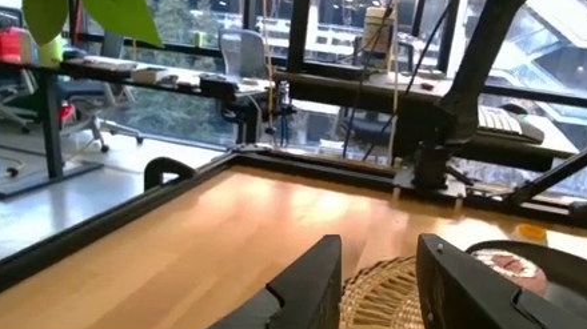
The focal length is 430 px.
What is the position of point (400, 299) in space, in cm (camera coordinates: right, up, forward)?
(11.0, -13.8, 42.8)

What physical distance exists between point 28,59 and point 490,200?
110.91 inches

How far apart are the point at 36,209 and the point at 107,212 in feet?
8.054

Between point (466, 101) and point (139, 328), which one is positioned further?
point (466, 101)

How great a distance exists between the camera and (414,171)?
76.3 cm

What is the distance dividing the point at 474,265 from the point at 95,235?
513mm

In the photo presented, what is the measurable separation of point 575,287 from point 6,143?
432.7cm

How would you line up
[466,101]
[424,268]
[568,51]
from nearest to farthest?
1. [424,268]
2. [466,101]
3. [568,51]

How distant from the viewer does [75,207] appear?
2732 mm

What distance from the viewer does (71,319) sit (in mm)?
381

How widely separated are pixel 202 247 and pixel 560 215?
580mm

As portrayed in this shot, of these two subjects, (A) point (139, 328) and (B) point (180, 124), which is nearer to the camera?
(A) point (139, 328)

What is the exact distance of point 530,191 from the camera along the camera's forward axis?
70.1 cm

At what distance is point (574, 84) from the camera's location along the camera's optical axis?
2832 millimetres

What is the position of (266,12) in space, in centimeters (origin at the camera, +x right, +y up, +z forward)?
(-19.5, 113.9, 332.1)

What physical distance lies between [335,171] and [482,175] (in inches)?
16.32

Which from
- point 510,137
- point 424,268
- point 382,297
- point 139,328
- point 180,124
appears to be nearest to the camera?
point 424,268

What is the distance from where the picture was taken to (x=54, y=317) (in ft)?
1.253

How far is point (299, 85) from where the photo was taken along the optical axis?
3.954 feet

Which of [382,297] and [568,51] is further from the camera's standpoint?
[568,51]

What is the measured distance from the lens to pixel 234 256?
19.79 inches

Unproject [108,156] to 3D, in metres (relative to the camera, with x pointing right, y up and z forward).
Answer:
(-1.432, 0.059, 3.560)

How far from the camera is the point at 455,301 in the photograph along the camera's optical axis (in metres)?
0.076
